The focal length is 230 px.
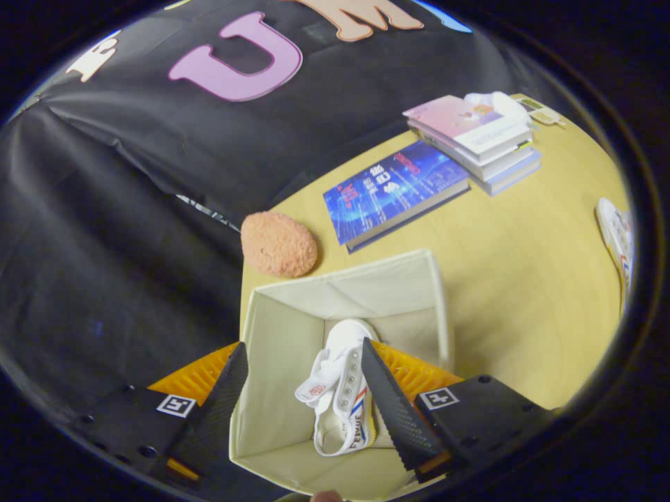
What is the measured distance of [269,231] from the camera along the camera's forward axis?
17.06 inches

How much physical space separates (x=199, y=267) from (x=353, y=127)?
27.70 inches

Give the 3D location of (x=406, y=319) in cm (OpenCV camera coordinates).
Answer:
(10.2, 10.7, 29.5)

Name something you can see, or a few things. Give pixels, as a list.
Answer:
- yellow tabletop [516, 279]

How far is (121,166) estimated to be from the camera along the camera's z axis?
0.42 meters

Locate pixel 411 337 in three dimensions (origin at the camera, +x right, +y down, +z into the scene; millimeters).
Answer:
(106, 130, 277)

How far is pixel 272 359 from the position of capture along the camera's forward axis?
0.777 feet

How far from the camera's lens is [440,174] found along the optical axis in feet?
1.16

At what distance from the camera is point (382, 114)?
554mm

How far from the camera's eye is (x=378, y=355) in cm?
11.8

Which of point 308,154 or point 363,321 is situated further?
point 308,154

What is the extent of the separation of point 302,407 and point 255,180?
70.7 centimetres

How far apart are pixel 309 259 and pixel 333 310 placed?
157 millimetres

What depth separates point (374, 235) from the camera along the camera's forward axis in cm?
38.9

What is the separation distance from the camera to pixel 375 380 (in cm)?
10.8

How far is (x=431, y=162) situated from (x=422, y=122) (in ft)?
0.34

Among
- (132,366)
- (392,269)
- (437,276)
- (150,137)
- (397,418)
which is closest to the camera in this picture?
(397,418)

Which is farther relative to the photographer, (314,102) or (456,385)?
(314,102)
